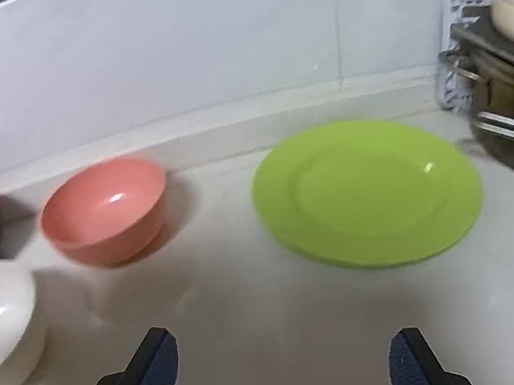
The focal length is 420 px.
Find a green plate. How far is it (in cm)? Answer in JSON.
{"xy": [366, 192], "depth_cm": 40.3}
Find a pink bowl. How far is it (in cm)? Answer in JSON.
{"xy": [106, 220], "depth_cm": 39.8}
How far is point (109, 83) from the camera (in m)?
0.399
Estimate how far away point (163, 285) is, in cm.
34.5
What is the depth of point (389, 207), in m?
0.384
